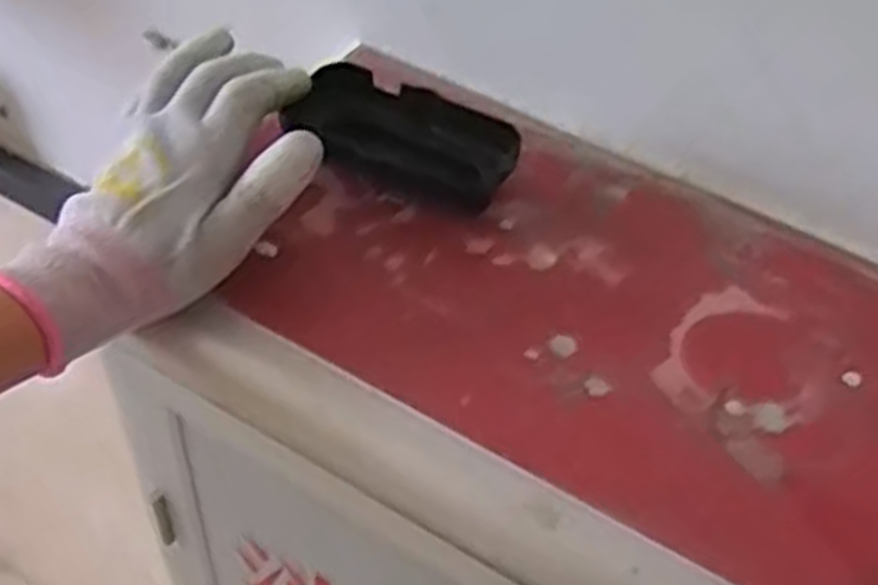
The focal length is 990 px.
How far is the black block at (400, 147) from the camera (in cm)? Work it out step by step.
Endpoints: (286, 105), (496, 193)
Actual size ~ 10.4 cm
Size in the image = sqrt((496 - 286)**2 + (193 - 105)**2) = 228 px
Distance from the camera = focal length * actual size / size in the image = 990 * 10.4 / 228 = 45.2 cm
